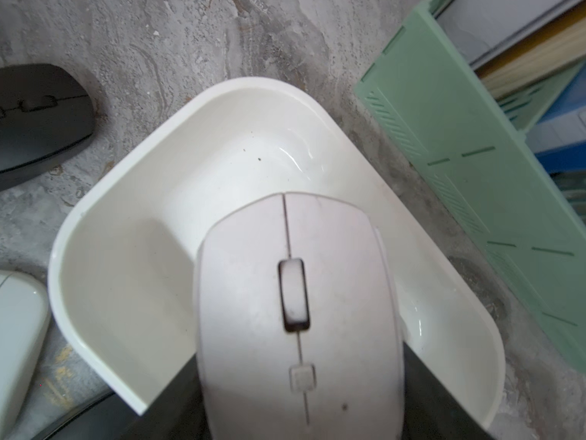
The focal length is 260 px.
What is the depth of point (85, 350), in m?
0.105
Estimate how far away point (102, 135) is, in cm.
18.4
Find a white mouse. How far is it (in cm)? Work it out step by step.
Pixel: (299, 345)
Endpoints: (196, 318), (397, 315)
Span in pixels = sqrt((397 - 196)^2 + (318 - 315)^2) = 201 px
True span: about 5.6 cm
Distance from the camera = focal length * true span / span in pixels = 260 * 5.6 / 201 = 7.2 cm
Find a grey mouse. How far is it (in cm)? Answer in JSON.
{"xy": [24, 113], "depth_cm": 15.3}
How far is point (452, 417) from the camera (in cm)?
6.3
